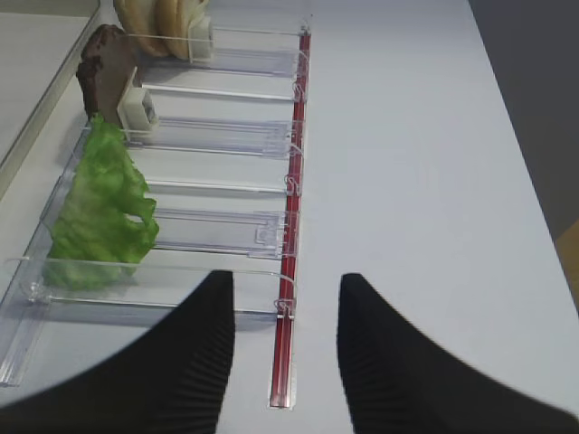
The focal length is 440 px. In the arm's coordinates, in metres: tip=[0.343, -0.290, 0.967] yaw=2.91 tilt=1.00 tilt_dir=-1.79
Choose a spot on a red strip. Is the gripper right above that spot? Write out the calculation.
Red strip: pixel (280, 397)
Going straight down, the gripper lands at: (293, 413)
Error right in the picture ≈ -0.007 m
Error up in the picture ≈ 0.009 m
Picture right, in the arm's axes = (cos(yaw), sin(yaw)) = (cos(2.91), sin(2.91)) = (-0.973, 0.230)
Picture up, in the arm's axes = (-sin(yaw), cos(yaw)) = (-0.230, -0.973)
Move = error right * picture right + error up * picture up = -0.007 * (-0.973, 0.230) + 0.009 * (-0.230, -0.973) = (0.005, -0.010) m
Target = tip + move = (0.343, -0.290) + (0.005, -0.010) = (0.348, -0.300) m
Distance to move = sqrt(0.005^2 + (-0.010)^2) = 0.011 m
Lined up (within 0.02 m)? 0.011 < 0.02, so yes
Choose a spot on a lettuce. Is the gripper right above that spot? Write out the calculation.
Lettuce: pixel (105, 223)
Going straight down, the gripper lands at: (293, 413)
Error right in the picture ≈ -0.117 m
Error up in the picture ≈ 0.100 m
Picture right, in the arm's axes = (cos(yaw), sin(yaw)) = (cos(2.91), sin(2.91)) = (-0.973, 0.230)
Picture up, in the arm's axes = (-sin(yaw), cos(yaw)) = (-0.230, -0.973)
Move = error right * picture right + error up * picture up = -0.117 * (-0.973, 0.230) + 0.100 * (-0.230, -0.973) = (0.091, -0.124) m
Target = tip + move = (0.343, -0.290) + (0.091, -0.124) = (0.434, -0.414) m
Distance to move = sqrt(0.091^2 + (-0.124)^2) = 0.154 m
Lined up (within 0.02 m)? 0.154 >= 0.02, so no
